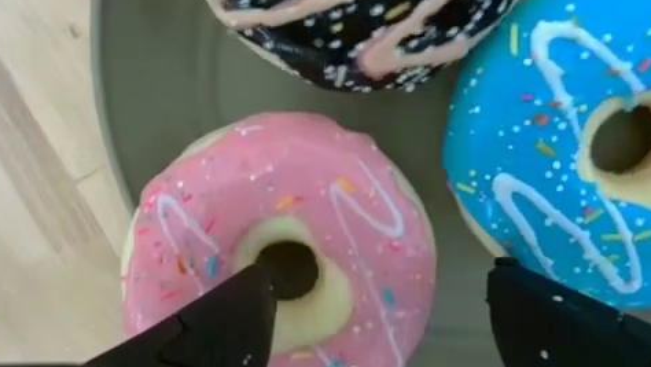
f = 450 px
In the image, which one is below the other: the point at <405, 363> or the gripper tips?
The point at <405, 363> appears below the gripper tips in the image.

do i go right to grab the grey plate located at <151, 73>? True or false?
false

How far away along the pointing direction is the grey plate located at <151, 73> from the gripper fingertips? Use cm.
4.5 centimeters or so.

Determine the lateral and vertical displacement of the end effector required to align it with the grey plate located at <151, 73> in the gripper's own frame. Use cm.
Shift 6.8 centimeters left and 4.4 centimeters up.

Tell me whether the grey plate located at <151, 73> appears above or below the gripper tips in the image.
In the image, the grey plate located at <151, 73> is above the gripper tips.

